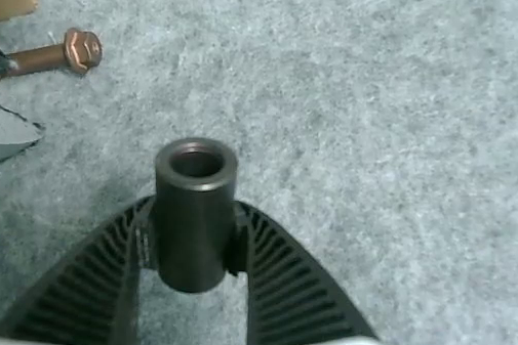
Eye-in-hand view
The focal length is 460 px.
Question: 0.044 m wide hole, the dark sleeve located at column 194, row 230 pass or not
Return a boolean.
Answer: True

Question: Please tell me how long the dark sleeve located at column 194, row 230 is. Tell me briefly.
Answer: About 0.041 m.

